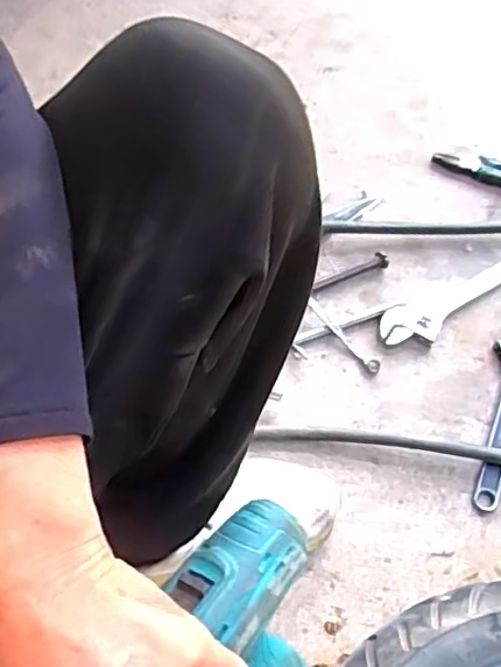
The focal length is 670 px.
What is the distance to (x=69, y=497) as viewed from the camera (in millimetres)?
273

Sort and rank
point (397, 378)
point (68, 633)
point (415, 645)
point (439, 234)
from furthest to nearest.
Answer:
point (439, 234)
point (397, 378)
point (415, 645)
point (68, 633)

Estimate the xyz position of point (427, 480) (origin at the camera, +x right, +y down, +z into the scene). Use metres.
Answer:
(0.189, 0.157, 0.705)

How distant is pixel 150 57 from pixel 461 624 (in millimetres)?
415

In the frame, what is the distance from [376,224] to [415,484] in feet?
1.142

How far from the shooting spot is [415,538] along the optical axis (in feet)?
2.214

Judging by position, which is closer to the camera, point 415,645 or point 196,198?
point 196,198

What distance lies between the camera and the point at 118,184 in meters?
0.316

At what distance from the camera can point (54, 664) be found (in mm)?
248

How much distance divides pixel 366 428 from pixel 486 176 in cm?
42.6

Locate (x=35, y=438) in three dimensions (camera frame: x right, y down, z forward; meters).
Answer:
(-0.086, 0.042, 0.270)

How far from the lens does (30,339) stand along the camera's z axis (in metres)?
0.280

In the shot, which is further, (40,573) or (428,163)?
(428,163)

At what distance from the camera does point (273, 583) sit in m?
0.326

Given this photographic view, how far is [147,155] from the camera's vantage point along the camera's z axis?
1.029 ft

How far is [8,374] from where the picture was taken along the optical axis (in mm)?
270

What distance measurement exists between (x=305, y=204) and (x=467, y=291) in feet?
1.821

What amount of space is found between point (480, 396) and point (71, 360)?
0.585 m

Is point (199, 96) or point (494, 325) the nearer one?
point (199, 96)

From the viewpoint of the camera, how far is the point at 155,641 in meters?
0.261

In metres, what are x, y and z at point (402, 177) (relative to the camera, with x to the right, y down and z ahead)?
(0.208, -0.211, 0.940)

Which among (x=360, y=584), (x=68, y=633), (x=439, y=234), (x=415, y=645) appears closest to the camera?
(x=68, y=633)

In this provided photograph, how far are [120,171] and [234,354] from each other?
0.129m
